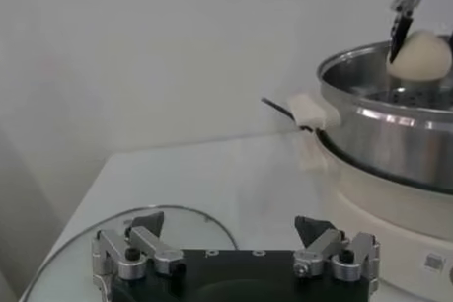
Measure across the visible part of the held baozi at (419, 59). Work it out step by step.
Actual size ~ 6.0 cm
Edge pixels: (419, 31), (419, 81)
Apparent size = 81 - 31 = 50 px
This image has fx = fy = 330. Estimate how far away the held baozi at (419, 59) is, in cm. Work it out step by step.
Depth = focal length * actual size / apparent size = 330 * 6.0 / 50 = 39.6 cm
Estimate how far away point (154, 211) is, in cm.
53.9
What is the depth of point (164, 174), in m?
0.65
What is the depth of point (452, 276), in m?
0.29
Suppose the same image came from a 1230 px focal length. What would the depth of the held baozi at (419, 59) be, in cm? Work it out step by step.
Depth = focal length * actual size / apparent size = 1230 * 6.0 / 50 = 147.6 cm
